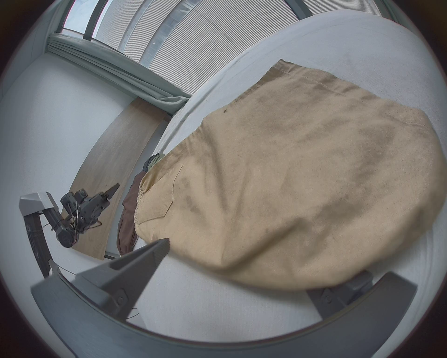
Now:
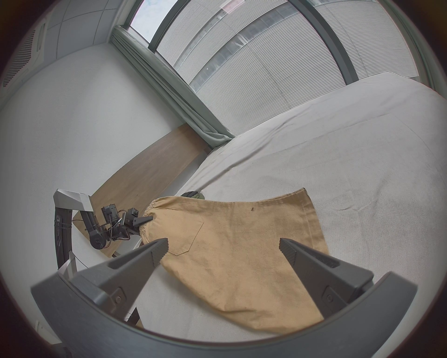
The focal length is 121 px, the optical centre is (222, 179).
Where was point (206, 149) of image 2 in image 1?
[166, 118]
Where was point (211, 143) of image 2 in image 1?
[169, 110]
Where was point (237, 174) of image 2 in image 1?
[192, 117]
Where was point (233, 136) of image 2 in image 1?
[190, 95]
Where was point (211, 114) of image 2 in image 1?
[161, 78]
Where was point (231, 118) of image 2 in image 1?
[184, 77]
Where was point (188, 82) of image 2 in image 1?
[131, 55]
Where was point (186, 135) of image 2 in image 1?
[141, 108]
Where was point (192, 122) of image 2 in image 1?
[144, 92]
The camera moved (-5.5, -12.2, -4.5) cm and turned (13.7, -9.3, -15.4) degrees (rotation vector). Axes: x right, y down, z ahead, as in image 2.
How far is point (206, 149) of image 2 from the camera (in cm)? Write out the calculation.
In image 1: (166, 118)
Lens distortion: too large to triangulate
Depth ≈ 143.8 cm
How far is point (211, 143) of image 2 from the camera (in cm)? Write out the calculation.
In image 1: (169, 110)
Lens distortion: too large to triangulate
Depth ≈ 134.4 cm
